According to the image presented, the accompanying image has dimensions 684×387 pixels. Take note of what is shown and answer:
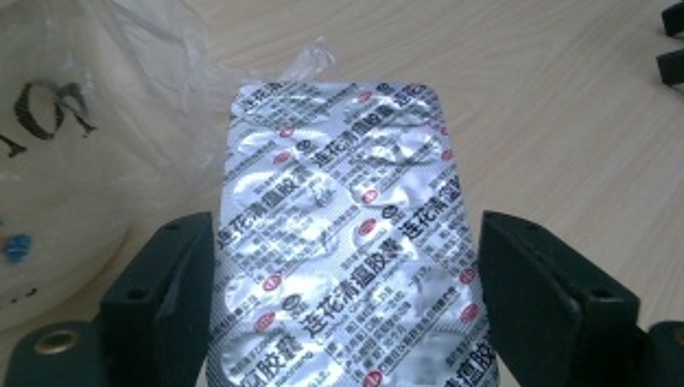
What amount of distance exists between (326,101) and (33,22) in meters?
0.081

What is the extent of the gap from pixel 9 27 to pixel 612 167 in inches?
12.51

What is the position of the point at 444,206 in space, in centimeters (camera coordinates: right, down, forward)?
(2.2, 0.3, 10.6)

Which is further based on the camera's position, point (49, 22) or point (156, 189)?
point (156, 189)

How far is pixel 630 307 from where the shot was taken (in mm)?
70

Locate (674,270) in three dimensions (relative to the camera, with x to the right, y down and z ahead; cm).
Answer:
(17.1, 4.0, 25.8)

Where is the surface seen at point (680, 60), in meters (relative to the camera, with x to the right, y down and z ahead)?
(0.238, -0.094, 0.359)

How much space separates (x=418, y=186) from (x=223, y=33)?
0.949ft

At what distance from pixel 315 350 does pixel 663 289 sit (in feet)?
0.757

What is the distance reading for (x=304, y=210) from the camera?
0.101 metres

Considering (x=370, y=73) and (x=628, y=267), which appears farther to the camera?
(x=370, y=73)

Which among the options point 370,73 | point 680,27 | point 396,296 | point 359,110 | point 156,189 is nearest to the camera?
point 396,296

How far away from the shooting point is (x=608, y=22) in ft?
1.453

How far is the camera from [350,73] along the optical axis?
338mm

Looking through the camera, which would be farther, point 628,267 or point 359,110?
point 628,267

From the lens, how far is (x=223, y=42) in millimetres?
344

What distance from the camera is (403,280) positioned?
95 mm

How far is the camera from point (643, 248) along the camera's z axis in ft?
0.871

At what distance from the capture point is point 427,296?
0.094m

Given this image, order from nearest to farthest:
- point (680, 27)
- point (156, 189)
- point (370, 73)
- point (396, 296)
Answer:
point (396, 296) → point (156, 189) → point (370, 73) → point (680, 27)

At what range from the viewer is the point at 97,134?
0.151 meters

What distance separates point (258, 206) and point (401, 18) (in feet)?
1.109

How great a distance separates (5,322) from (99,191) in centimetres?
6.7
